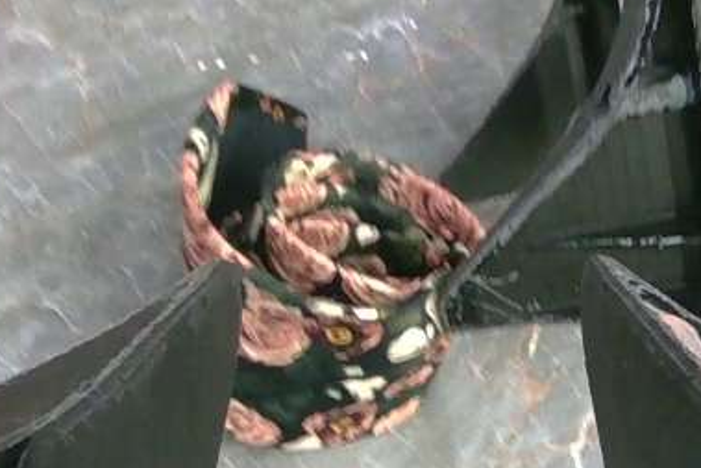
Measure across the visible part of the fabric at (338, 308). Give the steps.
Actual size: about 8.6 cm
Opposite edges: (183, 231), (441, 360)
Size in pixels = sqrt((441 - 183)^2 + (360 - 231)^2) = 288 px
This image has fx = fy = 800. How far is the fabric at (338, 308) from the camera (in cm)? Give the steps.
Distance = focal length * actual size / size in pixels = 800 * 8.6 / 288 = 23.9 cm
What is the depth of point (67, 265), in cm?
26.0
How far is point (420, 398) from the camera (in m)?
0.288
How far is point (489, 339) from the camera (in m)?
0.307
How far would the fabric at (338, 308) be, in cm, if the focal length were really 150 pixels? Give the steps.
Distance = focal length * actual size / size in pixels = 150 * 8.6 / 288 = 4.5 cm
